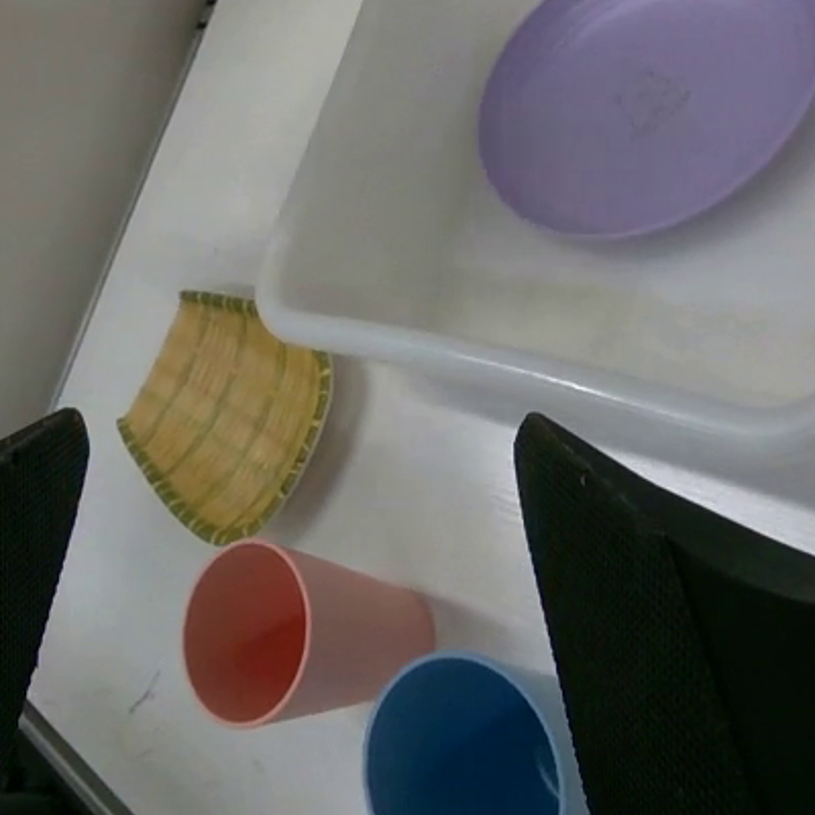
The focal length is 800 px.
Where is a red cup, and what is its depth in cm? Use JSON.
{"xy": [345, 618], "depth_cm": 38.4}
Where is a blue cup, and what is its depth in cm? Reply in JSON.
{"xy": [467, 734], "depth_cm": 36.2}
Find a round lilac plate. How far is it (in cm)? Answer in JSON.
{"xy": [663, 76], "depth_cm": 47.6}
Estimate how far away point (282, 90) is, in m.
0.725
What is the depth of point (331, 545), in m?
0.524
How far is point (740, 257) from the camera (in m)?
0.414
